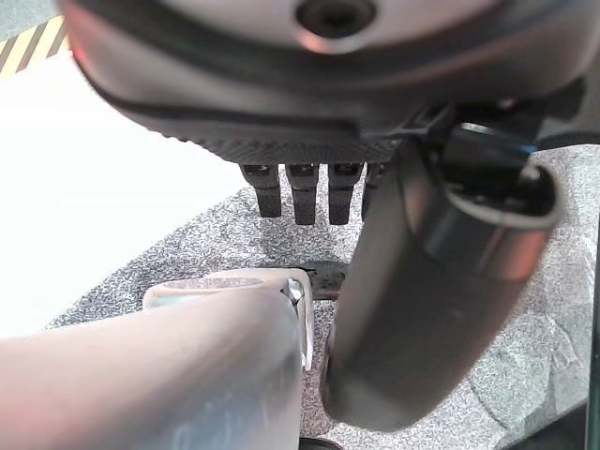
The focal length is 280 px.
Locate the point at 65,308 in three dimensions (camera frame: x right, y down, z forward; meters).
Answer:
(-0.380, 0.115, 0.436)

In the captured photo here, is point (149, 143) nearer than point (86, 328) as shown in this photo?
No

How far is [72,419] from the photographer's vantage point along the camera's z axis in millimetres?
60

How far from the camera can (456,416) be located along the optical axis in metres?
0.475

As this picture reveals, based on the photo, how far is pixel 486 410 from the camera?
0.481 metres

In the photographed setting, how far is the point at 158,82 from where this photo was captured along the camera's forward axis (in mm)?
58

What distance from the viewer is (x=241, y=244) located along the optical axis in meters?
0.483

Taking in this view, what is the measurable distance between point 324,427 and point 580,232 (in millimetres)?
589

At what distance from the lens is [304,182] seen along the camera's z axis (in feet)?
0.586

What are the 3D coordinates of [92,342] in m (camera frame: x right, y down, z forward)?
(-0.048, 0.024, 0.062)

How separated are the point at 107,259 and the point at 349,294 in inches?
20.39

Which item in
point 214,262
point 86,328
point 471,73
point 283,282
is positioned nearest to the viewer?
point 471,73

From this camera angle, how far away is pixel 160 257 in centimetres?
47.0

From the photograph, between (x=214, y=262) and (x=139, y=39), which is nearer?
(x=139, y=39)

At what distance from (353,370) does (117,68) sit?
9.4 cm

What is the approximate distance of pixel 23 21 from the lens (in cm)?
48.8

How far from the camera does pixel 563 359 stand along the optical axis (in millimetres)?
505

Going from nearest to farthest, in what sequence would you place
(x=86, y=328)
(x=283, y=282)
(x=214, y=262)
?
1. (x=86, y=328)
2. (x=283, y=282)
3. (x=214, y=262)

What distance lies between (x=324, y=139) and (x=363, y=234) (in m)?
0.024

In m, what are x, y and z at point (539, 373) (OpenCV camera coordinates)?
(0.397, 0.245, 0.498)

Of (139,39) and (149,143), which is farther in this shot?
(149,143)

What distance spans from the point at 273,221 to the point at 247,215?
44 millimetres

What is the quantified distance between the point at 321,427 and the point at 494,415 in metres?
0.295
